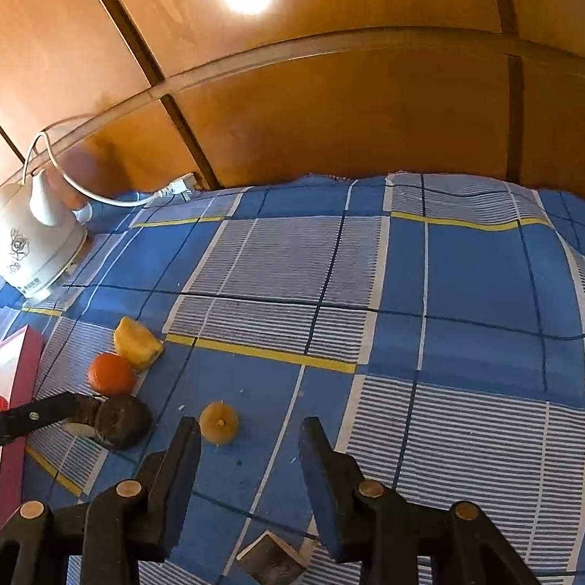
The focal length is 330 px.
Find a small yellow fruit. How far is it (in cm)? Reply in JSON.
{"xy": [220, 422], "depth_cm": 20.0}
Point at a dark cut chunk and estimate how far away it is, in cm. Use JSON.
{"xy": [272, 559], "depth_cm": 13.4}
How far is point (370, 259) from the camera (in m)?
0.250
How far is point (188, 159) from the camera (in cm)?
39.4
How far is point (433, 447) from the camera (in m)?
0.163
